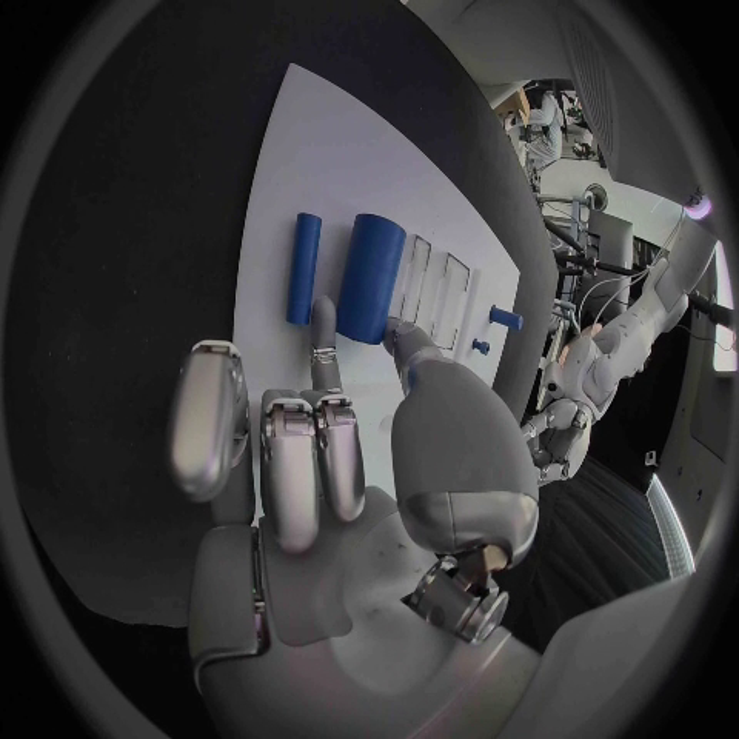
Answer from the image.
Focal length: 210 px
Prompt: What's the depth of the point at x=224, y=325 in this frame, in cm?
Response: 10.7 cm

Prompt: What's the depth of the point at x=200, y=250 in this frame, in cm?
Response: 8.8 cm

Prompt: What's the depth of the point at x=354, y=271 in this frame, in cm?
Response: 11.6 cm

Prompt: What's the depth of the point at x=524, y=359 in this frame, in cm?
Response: 43.0 cm

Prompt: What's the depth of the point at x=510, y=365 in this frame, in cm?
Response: 37.3 cm

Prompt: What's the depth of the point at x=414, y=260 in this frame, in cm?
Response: 15.1 cm

